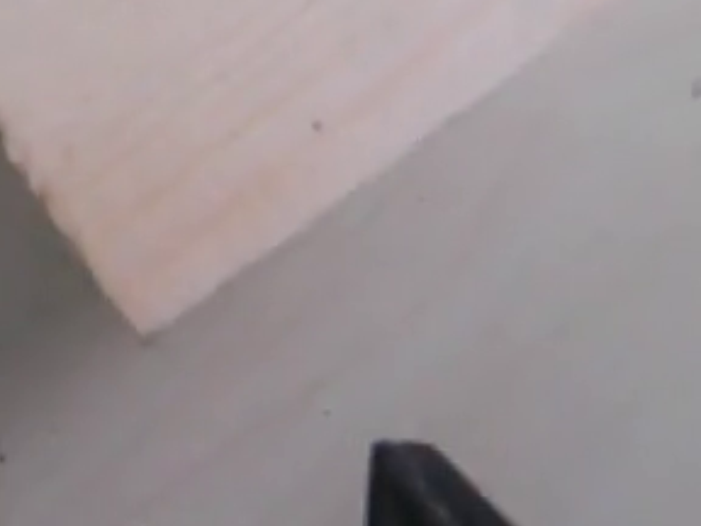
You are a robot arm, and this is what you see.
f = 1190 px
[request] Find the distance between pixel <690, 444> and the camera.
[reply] Maybe 0.22 m.
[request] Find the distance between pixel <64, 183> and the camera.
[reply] Maybe 0.11 m.
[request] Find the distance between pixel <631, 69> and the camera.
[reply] Maybe 0.22 m.
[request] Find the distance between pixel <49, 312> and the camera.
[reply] Maybe 0.19 m.
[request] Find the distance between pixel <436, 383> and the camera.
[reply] Maybe 0.21 m.
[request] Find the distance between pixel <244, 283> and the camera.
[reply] Maybe 0.20 m.
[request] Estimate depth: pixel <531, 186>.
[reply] It's about 0.21 m away.
